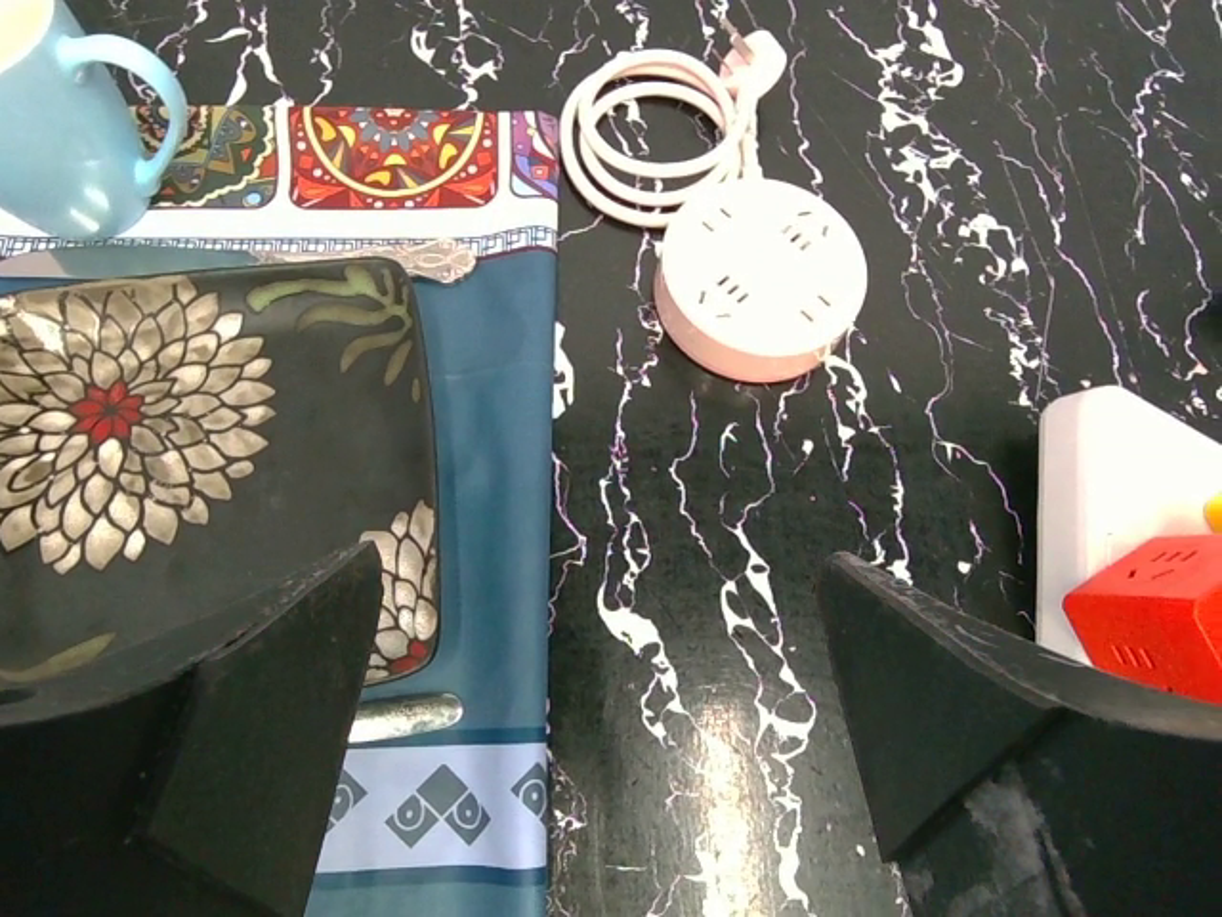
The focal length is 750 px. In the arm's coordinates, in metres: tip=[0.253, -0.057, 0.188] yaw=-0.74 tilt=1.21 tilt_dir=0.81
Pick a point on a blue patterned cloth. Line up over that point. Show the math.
Blue patterned cloth: pixel (493, 631)
Going straight down, the gripper lands at: (579, 653)
Gap right in the image ≈ -0.036 m
Gap up in the image ≈ 0.007 m
Image right, in the arm's axes = (cos(yaw), sin(yaw)) = (cos(-0.74), sin(-0.74)) = (0.738, -0.674)
Image up, in the arm's axes = (-sin(yaw), cos(yaw)) = (0.674, 0.738)
Move = gap right × image right + gap up × image up = -0.036 × (0.738, -0.674) + 0.007 × (0.674, 0.738) = (-0.022, 0.029) m
New position = tip + move = (0.253, -0.057) + (-0.022, 0.029) = (0.231, -0.028) m
Distance to move = √((-0.022)² + 0.029²) = 0.036 m
Lined up already (within 0.02 m)? 0.036 ≥ 0.02, so no
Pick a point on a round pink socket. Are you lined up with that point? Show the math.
Round pink socket: pixel (760, 277)
Going straight down, the gripper lands at: (579, 653)
Gap right in the image ≈ 0.080 m
Gap up in the image ≈ 0.172 m
Image right, in the arm's axes = (cos(yaw), sin(yaw)) = (cos(-0.74), sin(-0.74)) = (0.738, -0.674)
Image up, in the arm's axes = (-sin(yaw), cos(yaw)) = (0.674, 0.738)
Move = gap right × image right + gap up × image up = 0.080 × (0.738, -0.674) + 0.172 × (0.674, 0.738) = (0.175, 0.073) m
New position = tip + move = (0.253, -0.057) + (0.175, 0.073) = (0.428, 0.016) m
Distance to move = √(0.175² + 0.073²) = 0.190 m
Lined up (within 0.02 m)? 0.190 ≥ 0.02, so no
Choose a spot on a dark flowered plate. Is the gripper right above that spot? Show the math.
Dark flowered plate: pixel (172, 478)
Going straight down, the gripper lands at: (579, 653)
Gap right in the image ≈ -0.180 m
Gap up in the image ≈ 0.068 m
Image right, in the arm's axes = (cos(yaw), sin(yaw)) = (cos(-0.74), sin(-0.74)) = (0.738, -0.674)
Image up, in the arm's axes = (-sin(yaw), cos(yaw)) = (0.674, 0.738)
Move = gap right × image right + gap up × image up = -0.180 × (0.738, -0.674) + 0.068 × (0.674, 0.738) = (-0.087, 0.172) m
New position = tip + move = (0.253, -0.057) + (-0.087, 0.172) = (0.166, 0.115) m
Distance to move = √((-0.087)² + 0.172²) = 0.193 m
Lined up (within 0.02 m)? 0.193 ≥ 0.02, so no
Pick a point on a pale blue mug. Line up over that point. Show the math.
Pale blue mug: pixel (67, 115)
Going straight down, the gripper lands at: (579, 653)
Gap right in the image ≈ -0.219 m
Gap up in the image ≈ 0.203 m
Image right, in the arm's axes = (cos(yaw), sin(yaw)) = (cos(-0.74), sin(-0.74)) = (0.738, -0.674)
Image up, in the arm's axes = (-sin(yaw), cos(yaw)) = (0.674, 0.738)
Move = gap right × image right + gap up × image up = -0.219 × (0.738, -0.674) + 0.203 × (0.674, 0.738) = (-0.025, 0.297) m
New position = tip + move = (0.253, -0.057) + (-0.025, 0.297) = (0.228, 0.240) m
Distance to move = √((-0.025)² + 0.297²) = 0.298 m
Lined up already (within 0.02 m)? 0.298 ≥ 0.02, so no
